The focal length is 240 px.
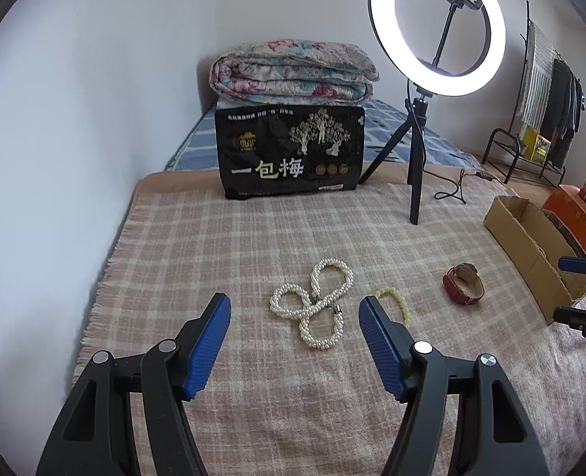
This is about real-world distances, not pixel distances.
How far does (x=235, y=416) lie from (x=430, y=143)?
967 mm

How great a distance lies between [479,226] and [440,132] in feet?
5.542

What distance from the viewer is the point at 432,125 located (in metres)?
1.528

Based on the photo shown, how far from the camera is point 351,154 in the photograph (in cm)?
37.6

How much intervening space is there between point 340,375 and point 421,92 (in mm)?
389

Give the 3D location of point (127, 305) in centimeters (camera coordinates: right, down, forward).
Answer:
(-18.8, 7.7, 22.2)

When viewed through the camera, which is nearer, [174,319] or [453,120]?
[174,319]

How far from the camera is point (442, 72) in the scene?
248 millimetres

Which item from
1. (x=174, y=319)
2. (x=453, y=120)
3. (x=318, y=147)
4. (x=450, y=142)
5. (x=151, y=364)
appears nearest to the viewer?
(x=151, y=364)

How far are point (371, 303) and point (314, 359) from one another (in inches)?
5.24

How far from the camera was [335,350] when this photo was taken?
210 millimetres

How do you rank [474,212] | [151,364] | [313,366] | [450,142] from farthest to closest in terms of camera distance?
[450,142]
[474,212]
[313,366]
[151,364]

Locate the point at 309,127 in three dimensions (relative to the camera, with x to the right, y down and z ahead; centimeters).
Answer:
(2.6, -16.8, 34.1)

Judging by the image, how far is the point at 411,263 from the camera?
29.6 centimetres

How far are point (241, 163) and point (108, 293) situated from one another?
0.859 ft

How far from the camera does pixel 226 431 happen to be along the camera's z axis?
0.480 ft

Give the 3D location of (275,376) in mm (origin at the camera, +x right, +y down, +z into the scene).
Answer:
(-15, 121, 188)

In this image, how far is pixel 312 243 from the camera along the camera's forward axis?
0.316 meters

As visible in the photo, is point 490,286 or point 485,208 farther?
point 485,208

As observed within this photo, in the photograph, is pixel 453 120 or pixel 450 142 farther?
pixel 450 142

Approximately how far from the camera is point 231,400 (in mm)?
167

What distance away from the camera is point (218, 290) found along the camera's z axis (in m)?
0.253

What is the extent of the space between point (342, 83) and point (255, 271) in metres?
0.990
